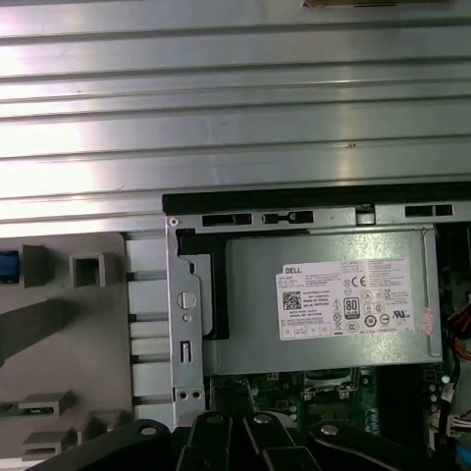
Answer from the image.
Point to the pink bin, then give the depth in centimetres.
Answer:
can't see any pink bin
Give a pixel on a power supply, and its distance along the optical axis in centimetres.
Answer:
<331, 299>, 21.9 cm
